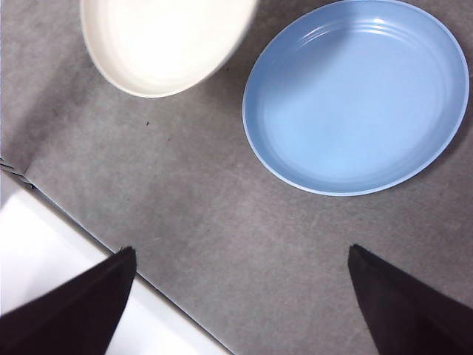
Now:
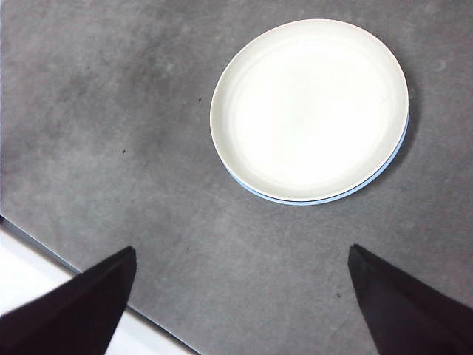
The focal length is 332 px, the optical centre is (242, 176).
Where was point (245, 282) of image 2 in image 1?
[266, 271]
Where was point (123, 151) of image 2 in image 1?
[147, 123]
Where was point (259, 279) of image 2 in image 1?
[280, 270]
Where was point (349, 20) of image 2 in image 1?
out of view
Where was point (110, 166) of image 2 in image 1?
[133, 138]
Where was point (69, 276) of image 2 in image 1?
[92, 248]
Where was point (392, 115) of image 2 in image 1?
[446, 97]
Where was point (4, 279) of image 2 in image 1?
[32, 245]
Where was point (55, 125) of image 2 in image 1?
[80, 91]
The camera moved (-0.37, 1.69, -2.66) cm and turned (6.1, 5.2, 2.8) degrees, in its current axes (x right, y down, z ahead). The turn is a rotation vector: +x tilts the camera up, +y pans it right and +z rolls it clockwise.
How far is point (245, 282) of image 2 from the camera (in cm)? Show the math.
Match in image 1: (266, 271)
Lens distortion: small
Corrected for the turn = (266, 271) rotated by (-6.1, -5.2, -2.8) degrees = (242, 310)
Shift in y = 310 - 282 = 28 px
Pixels from centre = 310 - 176 = 134 px
Depth = (focal length * move down - pixels from centre * move ahead) / shift = (332 * 1.69 - 134 * (-2.66)) / 28 = (561.08 - (-356.44)) / 28 = 917.52 / 28 = 32.8 cm
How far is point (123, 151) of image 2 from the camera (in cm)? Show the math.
Match in image 1: (147, 123)
Lens distortion: small
Corrected for the turn = (147, 123) rotated by (-6.1, -5.2, -2.8) degrees = (113, 163)
Shift in y = 163 - 151 = 12 px
Pixels from centre = 163 - 176 = -13 px
Depth = (focal length * move down - pixels from centre * move ahead) / shift = (332 * 1.69 - (-13) * (-2.66)) / 12 = (561.08 - 34.58) / 12 = 526.5 / 12 = 43.9 cm
